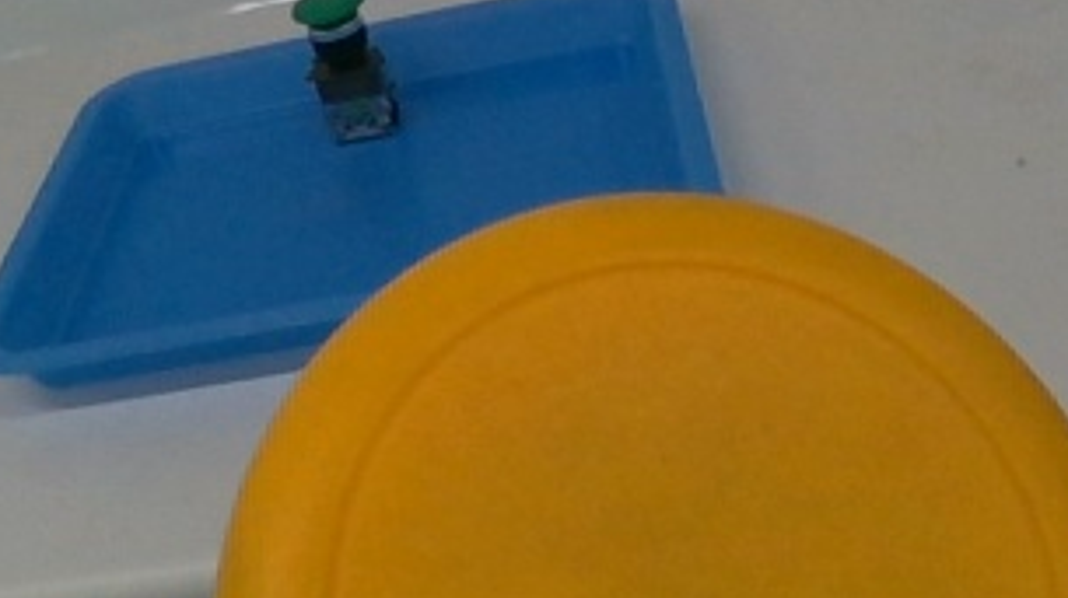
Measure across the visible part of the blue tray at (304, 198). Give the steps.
Actual span ~ 33.6 cm
Opposite edges: (0, 270), (703, 106)
Span in pixels = sqrt((703 - 0)**2 + (270 - 106)**2) = 722 px
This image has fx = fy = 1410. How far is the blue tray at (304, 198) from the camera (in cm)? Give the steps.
Distance = focal length * actual span / span in pixels = 1410 * 33.6 / 722 = 65.6 cm
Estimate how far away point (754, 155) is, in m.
0.652
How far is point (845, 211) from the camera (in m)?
0.602
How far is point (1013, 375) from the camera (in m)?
0.072
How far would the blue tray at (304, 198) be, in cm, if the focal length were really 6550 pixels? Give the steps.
Distance = focal length * actual span / span in pixels = 6550 * 33.6 / 722 = 304.8 cm
